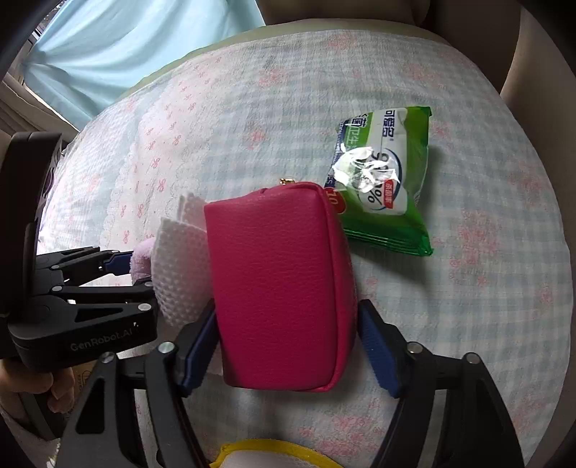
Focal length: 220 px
Q1. which of pixel (400, 325) and pixel (343, 104) does the camera see from farther away
A1. It would be pixel (343, 104).

Q2. which of pixel (118, 157) and pixel (250, 161) does the camera see from farther away
A2. It would be pixel (118, 157).

Q3. What distance is there between pixel (250, 161) and pixel (427, 138) in cm?
A3. ~14 centimeters

Q4. What distance is pixel (215, 428) from the camera at in cm?
A4. Roughly 12 centimeters from the viewpoint.

Q5. Estimate the distance between the camera and pixel (343, 142). In cm, please.
A5. Somewhere near 12 centimeters.

Q6. How far is pixel (400, 325) from pixel (343, 142) in cm?
A6. Close to 12 centimeters.

